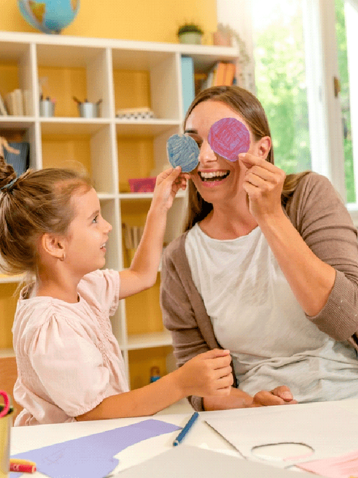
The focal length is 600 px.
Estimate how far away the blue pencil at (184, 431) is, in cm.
92.5
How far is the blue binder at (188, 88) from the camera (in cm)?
355.7
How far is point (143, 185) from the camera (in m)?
3.529
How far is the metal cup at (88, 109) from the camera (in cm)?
342.0
